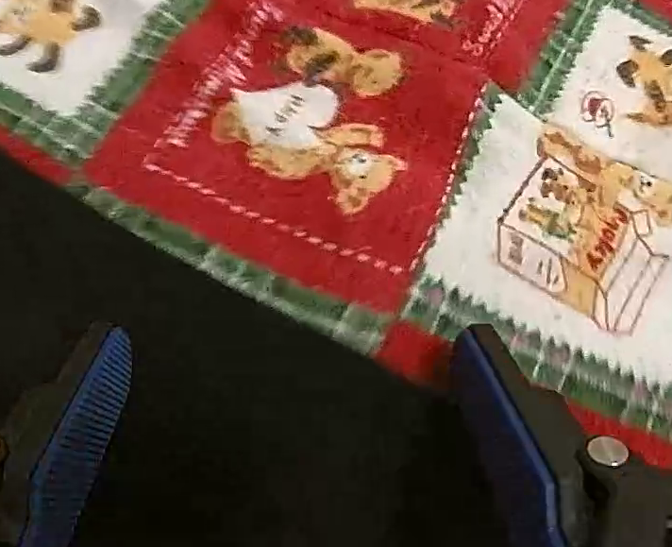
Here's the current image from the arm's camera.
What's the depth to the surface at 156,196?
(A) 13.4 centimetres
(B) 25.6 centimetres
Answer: (A) 13.4 centimetres
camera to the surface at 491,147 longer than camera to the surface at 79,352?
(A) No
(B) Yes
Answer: (B) Yes
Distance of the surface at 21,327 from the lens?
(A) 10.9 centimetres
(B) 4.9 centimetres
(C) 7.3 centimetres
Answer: (A) 10.9 centimetres
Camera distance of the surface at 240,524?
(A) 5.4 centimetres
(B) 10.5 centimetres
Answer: (B) 10.5 centimetres
